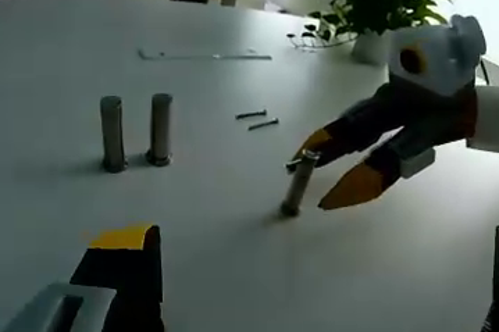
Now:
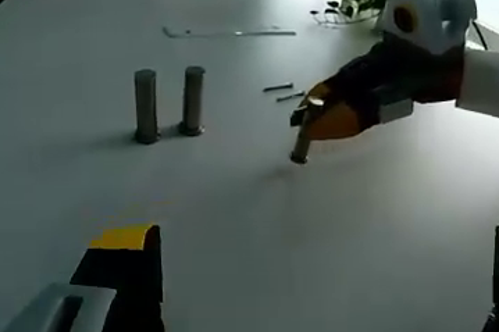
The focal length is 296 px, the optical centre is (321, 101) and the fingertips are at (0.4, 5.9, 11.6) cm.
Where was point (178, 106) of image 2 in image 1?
[146, 134]
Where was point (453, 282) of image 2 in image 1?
[441, 311]
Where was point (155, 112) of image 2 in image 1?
[122, 140]
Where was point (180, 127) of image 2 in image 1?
[147, 155]
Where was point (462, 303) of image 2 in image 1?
[452, 330]
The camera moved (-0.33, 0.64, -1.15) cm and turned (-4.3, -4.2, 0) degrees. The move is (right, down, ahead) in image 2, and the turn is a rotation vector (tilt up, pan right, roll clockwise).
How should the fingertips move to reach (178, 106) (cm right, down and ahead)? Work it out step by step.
Same point in image 1: (146, 134)
Lens distortion: too large to triangulate
Depth by eye ≈ 29.9 cm
Right of the camera ≈ -15.8 cm
Down from the camera ≈ 0.5 cm
Offset = (right, down, depth) - fingertips = (-15.8, 0.5, 29.9) - (0.4, 5.9, 11.6) = (-16.2, -5.4, 18.3) cm
Between the fingers? no
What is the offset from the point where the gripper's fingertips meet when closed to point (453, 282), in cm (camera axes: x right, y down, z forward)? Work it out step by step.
Same point in image 1: (441, 311)
Lens distortion: too large to triangulate
Depth by eye ≈ 19.1 cm
Right of the camera ≈ 10.8 cm
Down from the camera ≈ 14.8 cm
Offset = (right, down, depth) - fingertips = (10.8, 14.8, 19.1) - (0.4, 5.9, 11.6) = (10.4, 8.9, 7.5) cm
Between the fingers? no
